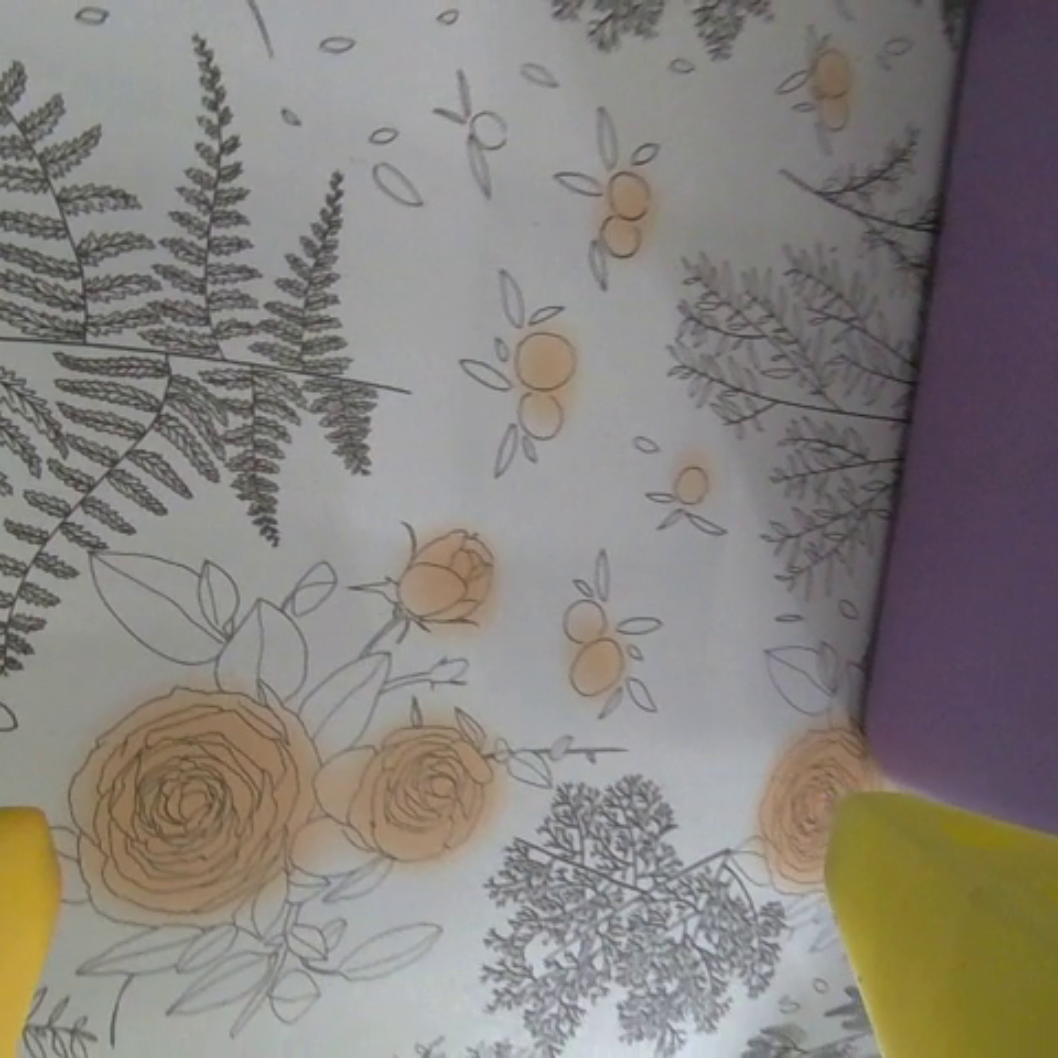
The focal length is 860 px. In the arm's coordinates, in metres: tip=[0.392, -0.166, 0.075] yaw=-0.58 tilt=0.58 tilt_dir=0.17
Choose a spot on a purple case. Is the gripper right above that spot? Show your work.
Purple case: pixel (1015, 397)
Where the gripper would land: (291, 713)
Gap right in the picture ≈ 0.144 m
Gap up in the picture ≈ 0.055 m
Picture right, in the arm's axes = (cos(yaw), sin(yaw)) = (cos(-0.58), sin(-0.58)) = (0.836, -0.548)
Picture up, in the arm's axes = (-sin(yaw), cos(yaw)) = (0.548, 0.836)
Move = gap right × picture right + gap up × picture up = 0.144 × (0.836, -0.548) + 0.055 × (0.548, 0.836) = (0.151, -0.033) m
Target = tip + move = (0.392, -0.166) + (0.151, -0.033) = (0.543, -0.199) m
Distance to move = √(0.151² + (-0.033)²) = 0.155 m
Lined up (within 0.02 m)? 0.155 ≥ 0.02, so no
